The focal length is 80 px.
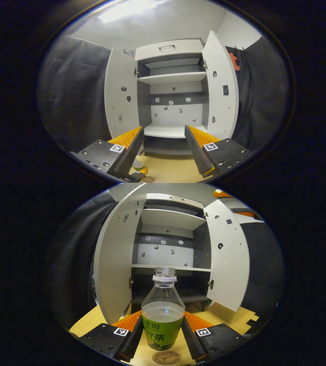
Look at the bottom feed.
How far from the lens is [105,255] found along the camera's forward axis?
140mm

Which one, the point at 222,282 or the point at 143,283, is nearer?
the point at 222,282

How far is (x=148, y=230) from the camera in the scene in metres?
0.579

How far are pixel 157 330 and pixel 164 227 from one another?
2.524 ft

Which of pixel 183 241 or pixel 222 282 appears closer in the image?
pixel 222 282

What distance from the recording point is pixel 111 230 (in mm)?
133

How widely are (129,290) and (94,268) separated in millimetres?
261

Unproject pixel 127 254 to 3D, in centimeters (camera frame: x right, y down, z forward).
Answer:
(-14.0, -9.7, 28.9)

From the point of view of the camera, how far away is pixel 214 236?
366 mm

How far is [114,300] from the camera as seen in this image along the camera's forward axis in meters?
0.197

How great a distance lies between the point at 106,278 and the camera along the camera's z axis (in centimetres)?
15.5

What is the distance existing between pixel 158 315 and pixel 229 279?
37.5 centimetres

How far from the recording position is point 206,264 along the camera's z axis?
1.620 feet

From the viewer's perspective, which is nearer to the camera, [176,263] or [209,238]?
[209,238]

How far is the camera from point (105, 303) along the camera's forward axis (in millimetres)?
146

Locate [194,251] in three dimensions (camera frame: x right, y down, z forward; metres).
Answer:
(0.283, -0.246, 0.645)

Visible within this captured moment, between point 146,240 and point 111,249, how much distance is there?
50.1 centimetres

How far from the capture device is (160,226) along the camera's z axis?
0.591 meters

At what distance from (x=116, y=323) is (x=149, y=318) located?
5.2cm

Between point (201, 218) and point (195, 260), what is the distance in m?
0.415

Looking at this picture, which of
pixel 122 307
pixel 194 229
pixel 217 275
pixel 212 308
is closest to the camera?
pixel 122 307

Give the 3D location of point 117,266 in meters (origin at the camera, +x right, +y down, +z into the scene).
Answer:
(-0.135, -0.034, 0.216)

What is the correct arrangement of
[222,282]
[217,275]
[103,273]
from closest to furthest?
1. [103,273]
2. [222,282]
3. [217,275]
